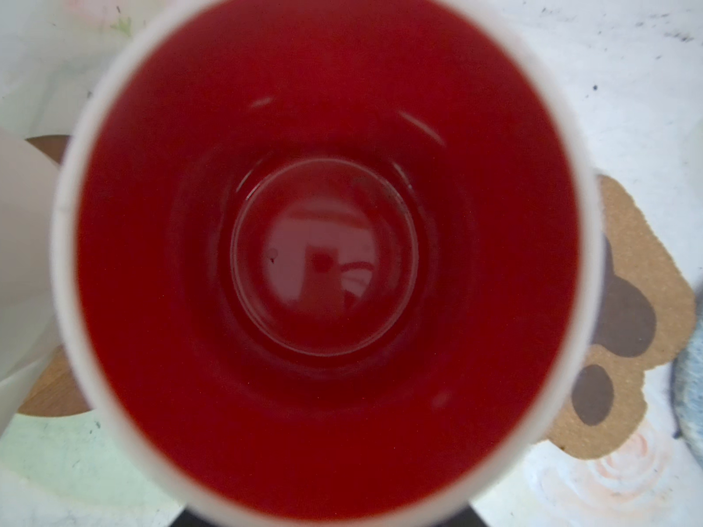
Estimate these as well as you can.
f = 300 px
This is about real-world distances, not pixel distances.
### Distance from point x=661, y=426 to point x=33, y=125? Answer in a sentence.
Measured in 3D, the distance from point x=33, y=125 to point x=661, y=426 is 32.1 cm.

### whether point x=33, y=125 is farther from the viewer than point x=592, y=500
No.

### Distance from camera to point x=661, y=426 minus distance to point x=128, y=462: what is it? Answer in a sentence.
Point x=661, y=426 is farther from the camera than point x=128, y=462 by 2.7 cm.

